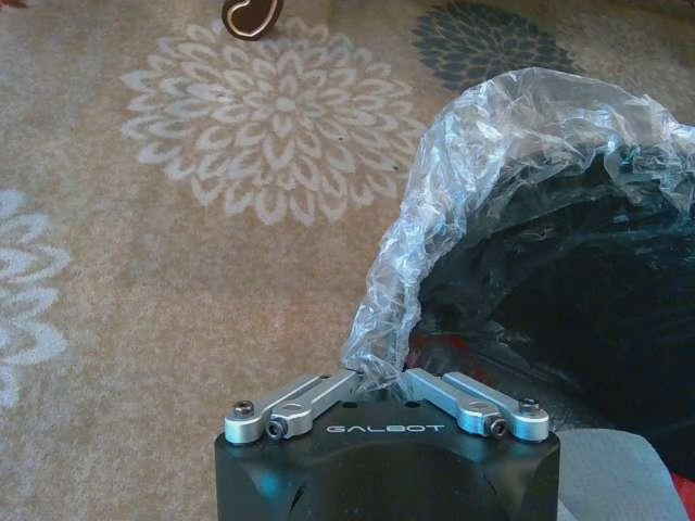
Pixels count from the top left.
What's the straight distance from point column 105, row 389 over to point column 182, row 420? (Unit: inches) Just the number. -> 3.2
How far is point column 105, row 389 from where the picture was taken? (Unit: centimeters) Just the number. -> 41.6
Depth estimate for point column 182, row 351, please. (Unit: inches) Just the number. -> 17.7
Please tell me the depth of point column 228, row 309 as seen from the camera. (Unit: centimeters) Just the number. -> 48.3
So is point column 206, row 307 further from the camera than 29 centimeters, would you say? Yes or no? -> yes
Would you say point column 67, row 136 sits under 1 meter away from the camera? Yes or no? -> yes
